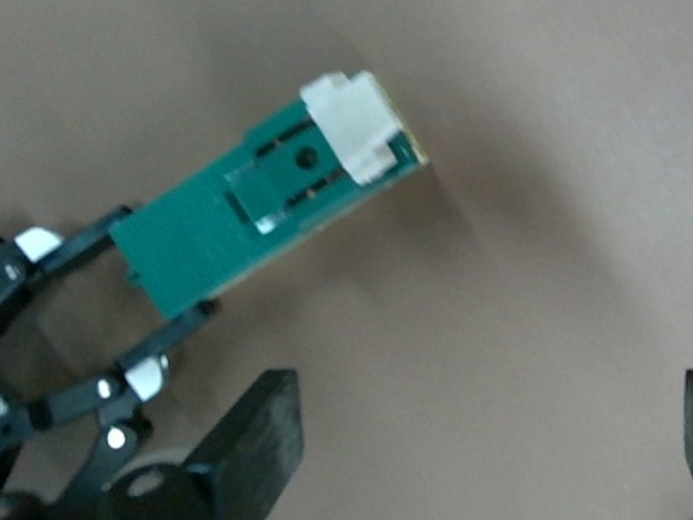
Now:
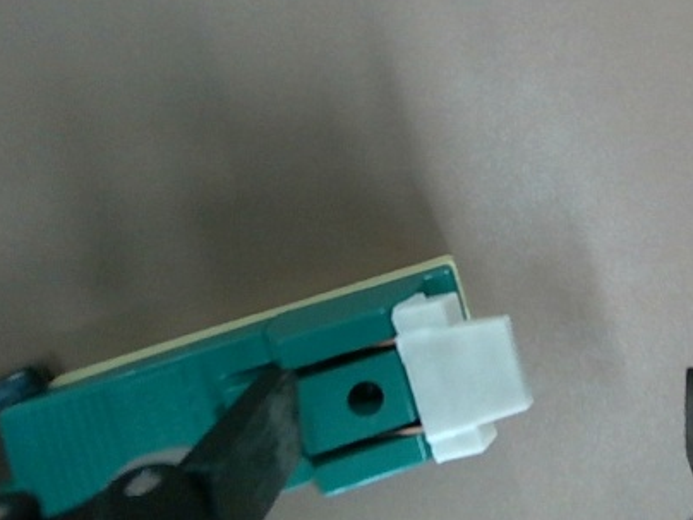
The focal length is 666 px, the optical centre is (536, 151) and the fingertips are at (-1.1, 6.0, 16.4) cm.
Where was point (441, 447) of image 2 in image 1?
[355, 172]
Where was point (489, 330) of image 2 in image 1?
[359, 85]
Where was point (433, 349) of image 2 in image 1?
[331, 109]
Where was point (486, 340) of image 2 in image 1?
[359, 92]
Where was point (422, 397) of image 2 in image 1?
[335, 143]
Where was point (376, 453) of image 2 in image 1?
[323, 191]
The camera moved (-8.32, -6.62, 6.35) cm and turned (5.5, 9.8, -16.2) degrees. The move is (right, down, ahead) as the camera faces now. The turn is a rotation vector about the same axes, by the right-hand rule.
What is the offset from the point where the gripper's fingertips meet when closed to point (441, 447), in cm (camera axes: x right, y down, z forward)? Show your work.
In image 1: (355, 172)
Lens distortion: small
With the camera's turn undone = (355, 172) rotated by (-5.5, -9.8, 16.2) degrees = (218, 167)
Shift in y = 167 - 447 = -280 px
Pixels from centre = 167 - 151 = 16 px
Depth = (focal length * move down - pixels from centre * move ahead) / shift = (666 * (-6.62) - 16 * 6.35) / (-280) = (-4408.92 - 101.6) / (-280) = -4510.52 / (-280) = 16.1 cm
Right of the camera = (x - centre x) * depth / focal length = (441 - 536) * 16.1 / 666 = -2.3 cm
Down from the camera = (y - centre y) * depth / focal length = (447 - 151) * 16.1 / 666 = 7.2 cm
From the fingertips = (right, down, depth) - fingertips = (-2.3, 7.2, 16.1) - (-1.1, 6.0, 16.4) = (-1.2, 1.2, -0.3) cm
Would the fingertips close on that exact spot? maybe
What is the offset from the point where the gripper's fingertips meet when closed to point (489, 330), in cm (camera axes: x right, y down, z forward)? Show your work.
In image 1: (359, 85)
Lens distortion: small
With the camera's turn undone = (359, 85) rotated by (-5.5, -9.8, 16.2) degrees = (252, 81)
Shift in y = 81 - 330 = -249 px
Pixels from centre = 81 - 151 = -70 px
Depth = (focal length * move down - pixels from centre * move ahead) / shift = (666 * (-6.62) - (-70) * 6.35) / (-249) = (-4408.92 - (-444.5)) / (-249) = -3964.42 / (-249) = 15.9 cm
Right of the camera = (x - centre x) * depth / focal length = (489 - 536) * 15.9 / 666 = -1.1 cm
Down from the camera = (y - centre y) * depth / focal length = (330 - 151) * 15.9 / 666 = 4.3 cm
From the fingertips = (right, down, depth) - fingertips = (-1.1, 4.3, 15.9) - (-1.1, 6.0, 16.4) = (0.0, -1.7, -0.5) cm
Would the fingertips close on that exact spot? maybe
